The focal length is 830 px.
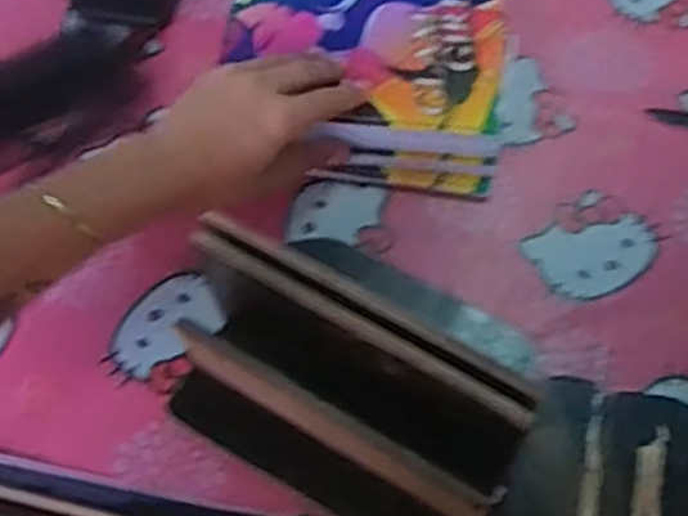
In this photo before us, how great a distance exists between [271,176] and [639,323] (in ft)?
0.846

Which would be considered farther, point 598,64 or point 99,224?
point 598,64

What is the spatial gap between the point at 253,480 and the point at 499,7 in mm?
374

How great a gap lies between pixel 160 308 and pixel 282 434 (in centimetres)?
12.1

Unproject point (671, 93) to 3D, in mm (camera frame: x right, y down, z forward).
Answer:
(246, -123, 609)

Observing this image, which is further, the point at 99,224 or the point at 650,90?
the point at 650,90

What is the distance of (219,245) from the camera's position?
430 mm

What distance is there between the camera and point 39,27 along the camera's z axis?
72.7cm

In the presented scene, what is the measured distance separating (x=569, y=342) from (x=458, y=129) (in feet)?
0.525

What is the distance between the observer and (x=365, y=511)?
47.9 cm

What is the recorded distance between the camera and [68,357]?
1.744ft

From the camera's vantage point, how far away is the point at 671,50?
62.8 cm

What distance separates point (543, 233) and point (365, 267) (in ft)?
0.409

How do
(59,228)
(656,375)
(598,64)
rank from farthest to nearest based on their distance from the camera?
(598,64) → (656,375) → (59,228)

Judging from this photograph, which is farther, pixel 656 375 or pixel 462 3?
pixel 462 3

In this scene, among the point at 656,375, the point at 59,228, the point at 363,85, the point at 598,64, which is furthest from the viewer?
the point at 598,64

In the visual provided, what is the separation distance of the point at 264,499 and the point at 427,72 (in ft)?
1.003

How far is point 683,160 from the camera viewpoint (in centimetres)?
57.9

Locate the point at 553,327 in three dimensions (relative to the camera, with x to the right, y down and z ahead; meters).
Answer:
(0.136, 0.045, 0.528)

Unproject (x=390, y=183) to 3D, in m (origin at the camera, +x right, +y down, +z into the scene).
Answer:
(0.033, -0.052, 0.578)

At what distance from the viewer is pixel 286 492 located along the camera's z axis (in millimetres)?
490

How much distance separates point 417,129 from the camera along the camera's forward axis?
1.835 ft

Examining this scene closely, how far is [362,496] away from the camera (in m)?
0.481
